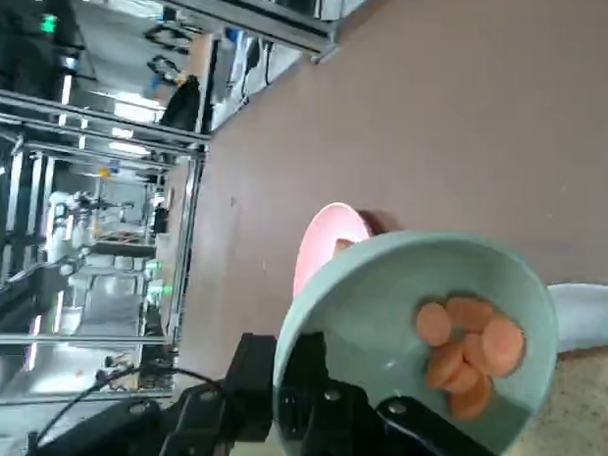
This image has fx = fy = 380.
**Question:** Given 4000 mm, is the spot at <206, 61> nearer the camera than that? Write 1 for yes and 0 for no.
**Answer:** 1

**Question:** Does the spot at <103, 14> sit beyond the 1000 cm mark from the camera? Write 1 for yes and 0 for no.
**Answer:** 0

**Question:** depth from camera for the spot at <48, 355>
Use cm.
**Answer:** around 398.5 cm

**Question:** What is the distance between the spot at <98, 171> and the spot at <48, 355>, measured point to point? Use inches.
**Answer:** around 80.9 in

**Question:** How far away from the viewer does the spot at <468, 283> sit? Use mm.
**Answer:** around 164 mm

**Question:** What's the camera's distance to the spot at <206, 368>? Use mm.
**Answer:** around 1164 mm

